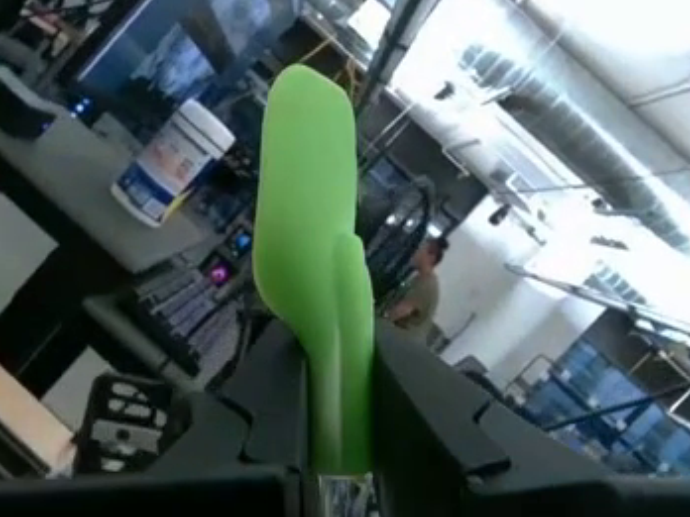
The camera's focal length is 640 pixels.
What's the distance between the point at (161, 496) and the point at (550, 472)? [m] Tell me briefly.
Taking depth into account, the point at (161, 496) and the point at (550, 472) are 0.04 metres apart.
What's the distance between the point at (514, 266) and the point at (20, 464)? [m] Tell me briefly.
Taking depth into account, the point at (514, 266) and the point at (20, 464) are 4.67 metres apart.
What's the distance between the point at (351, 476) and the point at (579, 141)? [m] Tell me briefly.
Taking depth into account, the point at (351, 476) and the point at (579, 141) are 4.56 metres apart.
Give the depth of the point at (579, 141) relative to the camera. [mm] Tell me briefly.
The range from the camera to the point at (579, 141) is 4322 millimetres.
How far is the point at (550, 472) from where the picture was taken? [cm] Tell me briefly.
Along the camera's viewing axis, the point at (550, 472) is 6 centimetres out.
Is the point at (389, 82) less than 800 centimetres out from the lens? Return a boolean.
true
